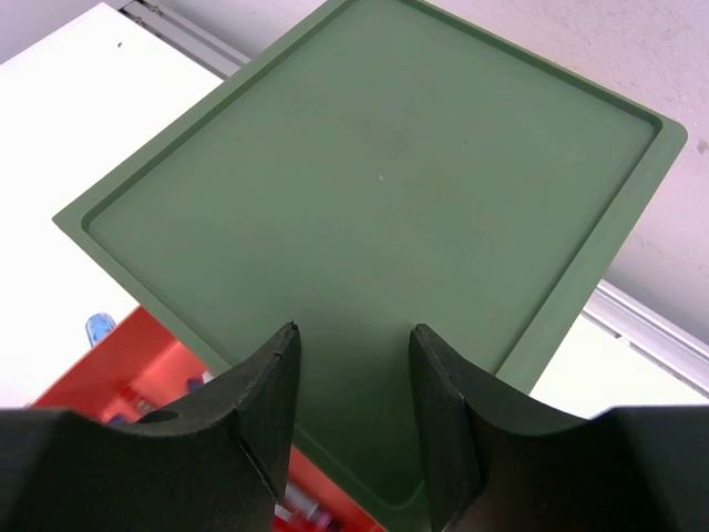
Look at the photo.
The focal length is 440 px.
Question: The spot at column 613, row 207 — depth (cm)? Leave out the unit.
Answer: 17.0

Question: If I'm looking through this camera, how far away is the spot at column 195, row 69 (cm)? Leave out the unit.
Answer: 52.0

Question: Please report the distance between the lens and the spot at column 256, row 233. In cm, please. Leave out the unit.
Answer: 16.8

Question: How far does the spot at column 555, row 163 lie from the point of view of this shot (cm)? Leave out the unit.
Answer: 18.0

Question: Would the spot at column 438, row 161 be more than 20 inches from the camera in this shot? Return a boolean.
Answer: false

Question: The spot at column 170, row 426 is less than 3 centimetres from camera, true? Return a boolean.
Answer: false

